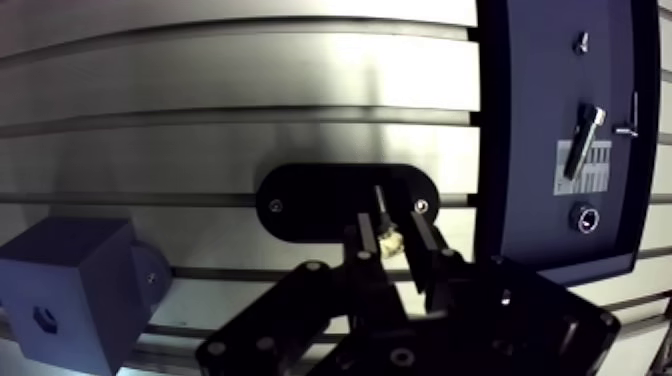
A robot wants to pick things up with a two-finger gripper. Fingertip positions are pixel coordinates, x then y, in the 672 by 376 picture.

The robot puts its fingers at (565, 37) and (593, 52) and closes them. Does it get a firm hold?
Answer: Yes

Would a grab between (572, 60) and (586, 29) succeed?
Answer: No

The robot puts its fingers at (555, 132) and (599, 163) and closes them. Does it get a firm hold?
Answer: Yes

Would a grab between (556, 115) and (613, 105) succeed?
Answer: Yes

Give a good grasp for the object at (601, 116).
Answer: [[564, 134], [595, 150]]

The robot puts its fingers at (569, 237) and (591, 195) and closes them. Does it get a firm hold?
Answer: Yes

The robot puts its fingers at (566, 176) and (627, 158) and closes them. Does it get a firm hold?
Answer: No

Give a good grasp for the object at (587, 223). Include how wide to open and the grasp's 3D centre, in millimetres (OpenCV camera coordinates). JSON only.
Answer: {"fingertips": [[577, 195], [583, 235]], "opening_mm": 32, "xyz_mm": [175, 16, 216]}

